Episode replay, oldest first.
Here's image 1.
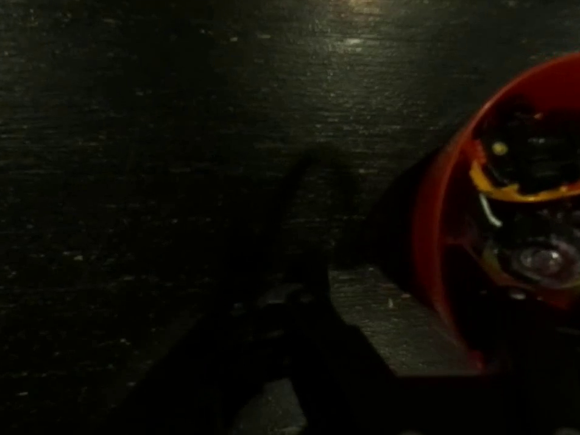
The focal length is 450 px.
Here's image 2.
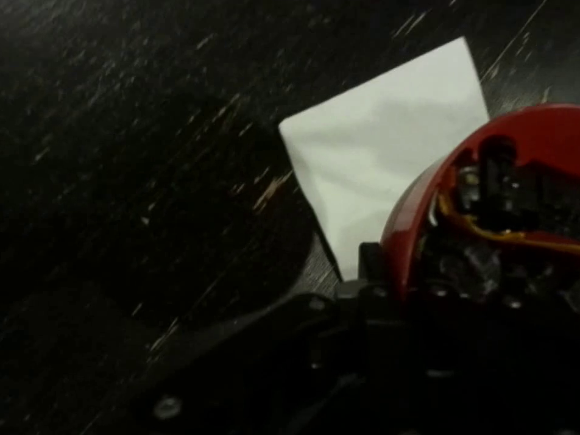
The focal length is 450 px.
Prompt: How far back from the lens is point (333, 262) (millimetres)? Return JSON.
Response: {"value_mm": 280}

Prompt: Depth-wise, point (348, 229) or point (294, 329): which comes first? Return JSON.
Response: {"value": "point (294, 329)"}

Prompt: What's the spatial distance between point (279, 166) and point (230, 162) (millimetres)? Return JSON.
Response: {"value_mm": 29}

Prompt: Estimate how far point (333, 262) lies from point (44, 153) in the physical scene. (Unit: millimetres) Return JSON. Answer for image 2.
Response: {"value_mm": 167}

